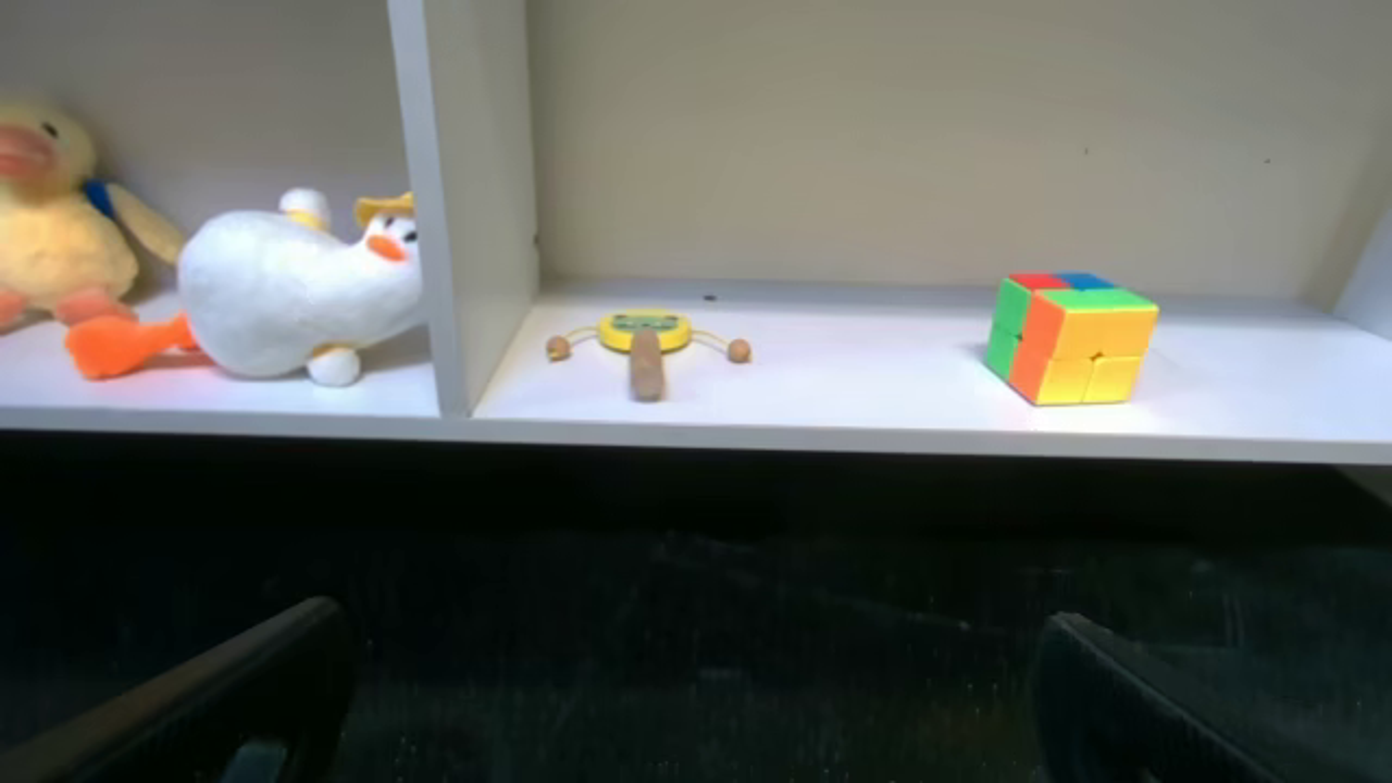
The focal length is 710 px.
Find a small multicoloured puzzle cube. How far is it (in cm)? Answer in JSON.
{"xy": [1075, 325], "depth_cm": 31.9}
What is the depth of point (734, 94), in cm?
43.2
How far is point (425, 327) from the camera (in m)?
0.389
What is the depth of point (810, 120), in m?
0.441
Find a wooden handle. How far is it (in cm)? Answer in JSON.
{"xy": [644, 355], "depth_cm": 34.6}
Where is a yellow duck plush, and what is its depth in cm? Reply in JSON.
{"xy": [66, 251], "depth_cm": 37.6}
